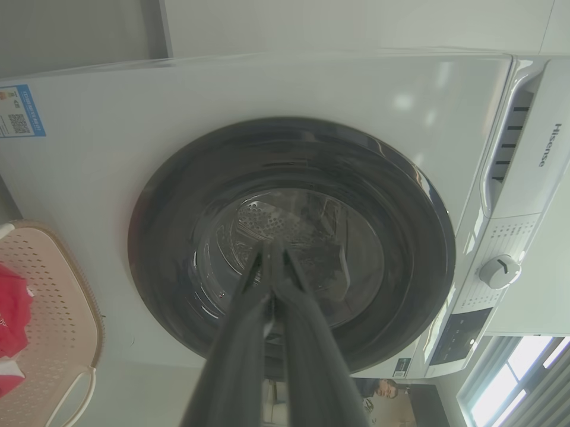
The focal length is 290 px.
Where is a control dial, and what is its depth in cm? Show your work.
Location: (499, 271)
Edges: (487, 284), (513, 259)
Size in the image = sqrt((513 - 487)^2 + (284 - 259)^2) = 36 px
Actual size: about 5.5 cm
Depth = focal length * actual size / size in the image = 290 * 5.5 / 36 = 44.3 cm
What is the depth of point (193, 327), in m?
0.515
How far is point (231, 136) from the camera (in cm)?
35.5
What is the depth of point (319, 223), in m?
0.474
